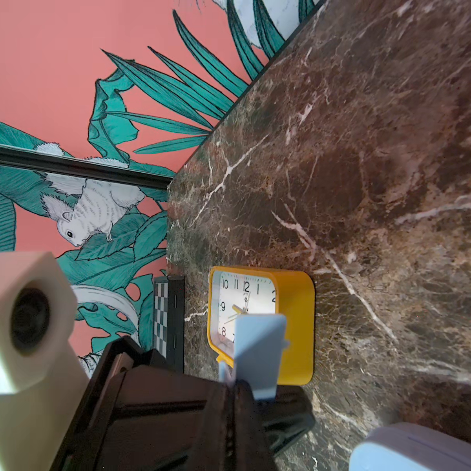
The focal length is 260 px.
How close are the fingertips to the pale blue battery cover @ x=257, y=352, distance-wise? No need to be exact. My estimate: 2 cm.
